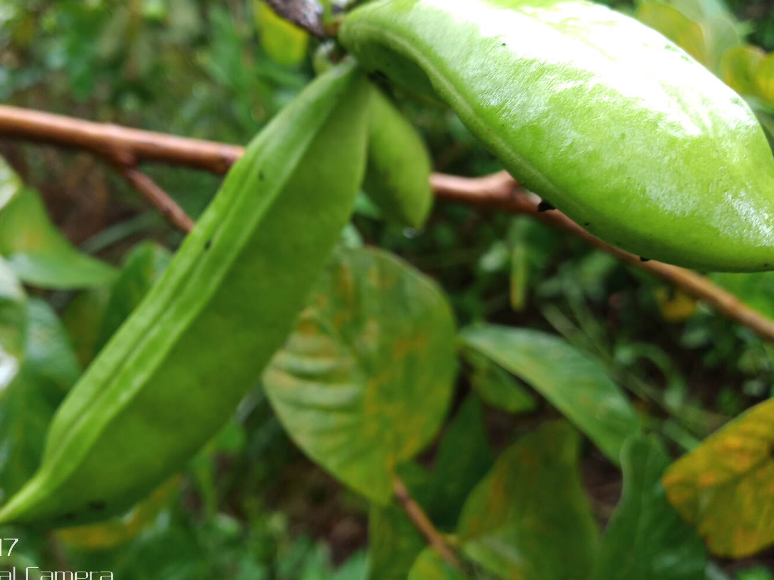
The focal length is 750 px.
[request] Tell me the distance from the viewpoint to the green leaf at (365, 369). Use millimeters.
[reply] The depth is 241 millimeters.
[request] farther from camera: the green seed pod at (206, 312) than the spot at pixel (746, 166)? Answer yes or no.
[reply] Yes
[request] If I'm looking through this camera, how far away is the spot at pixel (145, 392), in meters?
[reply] It's about 0.191 meters away.
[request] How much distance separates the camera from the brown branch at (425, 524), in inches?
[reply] It's roughly 9.6 inches from the lens.
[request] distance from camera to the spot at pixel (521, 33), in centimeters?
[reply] It's about 13.2 centimeters away.
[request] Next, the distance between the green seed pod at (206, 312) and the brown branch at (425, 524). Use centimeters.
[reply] Looks like 11.4 centimeters.
